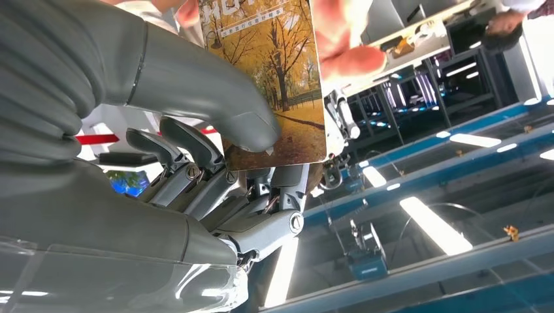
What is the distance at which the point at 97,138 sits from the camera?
1233 mm

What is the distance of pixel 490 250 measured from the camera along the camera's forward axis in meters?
1.953

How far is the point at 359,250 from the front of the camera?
6.827ft

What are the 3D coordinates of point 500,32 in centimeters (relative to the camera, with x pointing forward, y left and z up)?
(182.6, -146.8, 83.9)

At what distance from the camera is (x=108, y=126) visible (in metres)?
1.289

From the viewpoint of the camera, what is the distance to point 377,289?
7.007 ft

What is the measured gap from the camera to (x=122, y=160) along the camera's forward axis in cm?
126.8

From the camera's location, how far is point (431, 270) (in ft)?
6.716

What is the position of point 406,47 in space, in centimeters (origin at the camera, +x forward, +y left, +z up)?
(257.2, -120.1, 103.3)

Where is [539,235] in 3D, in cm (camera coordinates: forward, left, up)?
(186.8, -176.6, -50.8)

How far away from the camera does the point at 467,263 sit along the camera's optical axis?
1.993 meters

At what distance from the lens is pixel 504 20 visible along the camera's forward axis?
1.806 meters
